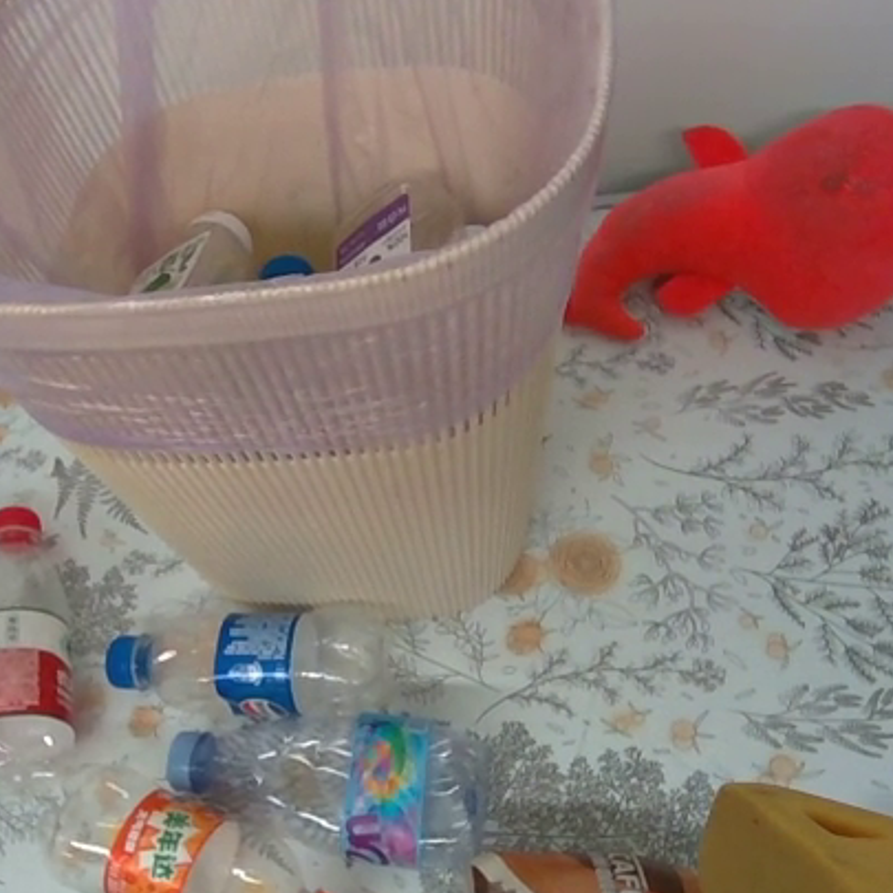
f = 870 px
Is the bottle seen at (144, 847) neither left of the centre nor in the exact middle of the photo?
no
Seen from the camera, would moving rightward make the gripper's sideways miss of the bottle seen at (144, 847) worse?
yes
